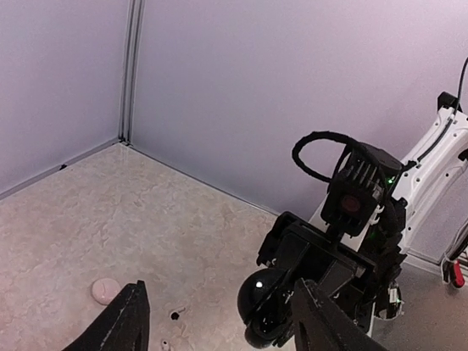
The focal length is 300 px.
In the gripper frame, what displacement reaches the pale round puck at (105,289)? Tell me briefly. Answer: You'd move 0.179 m left, 0.304 m down and 0.220 m forward.
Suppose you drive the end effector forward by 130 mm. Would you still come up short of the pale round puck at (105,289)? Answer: Yes
